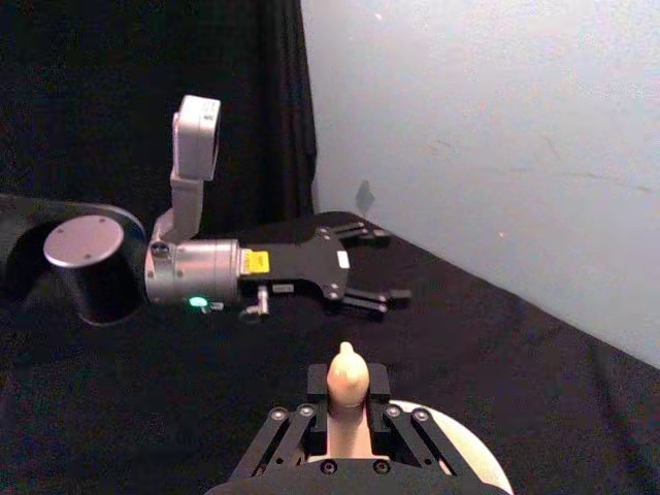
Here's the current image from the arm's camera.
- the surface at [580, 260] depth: 461 mm
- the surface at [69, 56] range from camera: 730 mm
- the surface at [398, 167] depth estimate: 708 mm
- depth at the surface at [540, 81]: 450 mm
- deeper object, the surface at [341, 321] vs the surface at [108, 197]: the surface at [108, 197]
